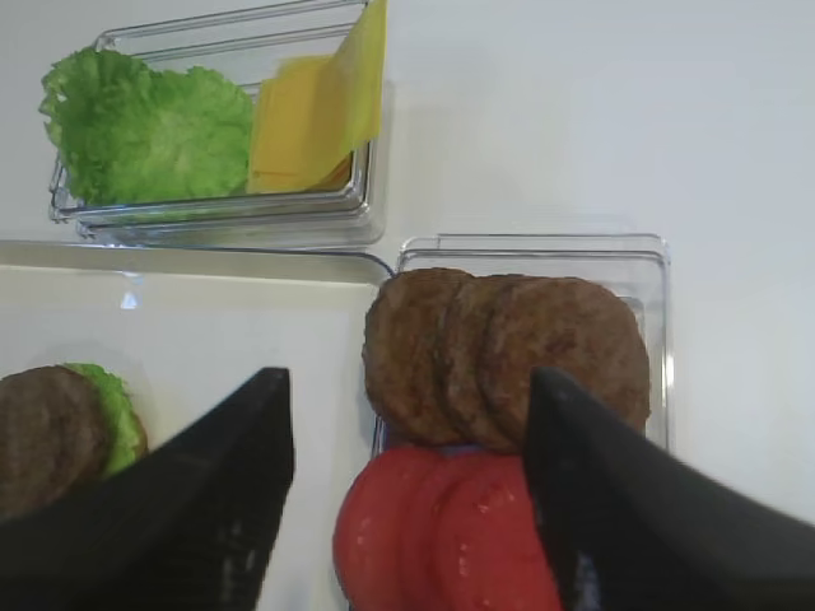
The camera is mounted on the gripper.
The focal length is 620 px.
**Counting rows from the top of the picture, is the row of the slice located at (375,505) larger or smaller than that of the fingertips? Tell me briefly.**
The row number is larger for the slice located at (375,505).

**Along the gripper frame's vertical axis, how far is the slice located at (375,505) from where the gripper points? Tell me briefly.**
4.9 in down in the wrist view.

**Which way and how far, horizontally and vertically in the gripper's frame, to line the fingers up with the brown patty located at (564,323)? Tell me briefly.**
Move the gripper 3.0 in right and 2.4 in down.

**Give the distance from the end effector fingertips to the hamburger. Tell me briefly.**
Estimated at 11.6 in.

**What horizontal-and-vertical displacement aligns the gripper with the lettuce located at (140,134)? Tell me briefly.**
About 6.9 in left and 0.4 in up.

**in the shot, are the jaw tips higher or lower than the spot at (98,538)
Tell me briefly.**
In the shot, the jaw tips appear higher than the spot at (98,538).

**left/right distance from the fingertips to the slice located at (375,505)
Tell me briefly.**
From here, 0.6 in left.

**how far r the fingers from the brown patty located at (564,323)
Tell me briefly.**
7.8 in from the fingertips.

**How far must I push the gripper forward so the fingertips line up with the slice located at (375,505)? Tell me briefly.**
Around 4.6 in to go.

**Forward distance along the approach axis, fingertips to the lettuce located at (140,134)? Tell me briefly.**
12.5 in ahead.

